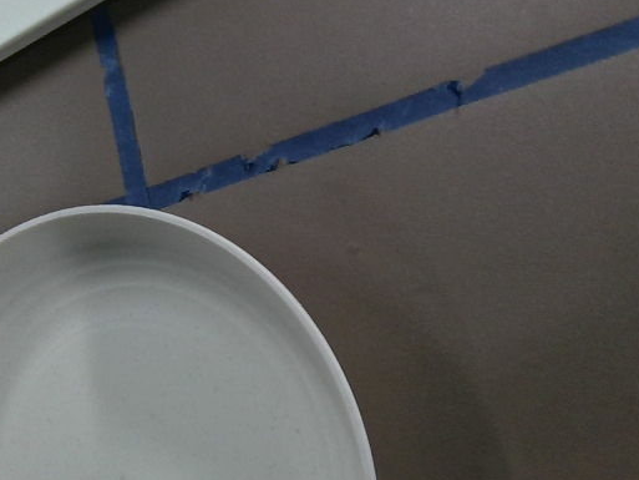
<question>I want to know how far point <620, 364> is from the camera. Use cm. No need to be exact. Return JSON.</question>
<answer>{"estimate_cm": 17}</answer>
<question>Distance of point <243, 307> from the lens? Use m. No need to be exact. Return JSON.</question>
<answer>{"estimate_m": 0.20}</answer>
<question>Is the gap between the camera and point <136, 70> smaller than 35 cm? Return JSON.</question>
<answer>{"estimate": true}</answer>
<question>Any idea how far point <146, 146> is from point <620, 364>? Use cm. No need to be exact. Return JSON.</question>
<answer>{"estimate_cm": 18}</answer>
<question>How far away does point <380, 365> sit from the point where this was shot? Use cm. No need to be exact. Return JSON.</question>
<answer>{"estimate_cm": 19}</answer>
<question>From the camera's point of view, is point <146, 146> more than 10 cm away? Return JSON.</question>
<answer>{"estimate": true}</answer>
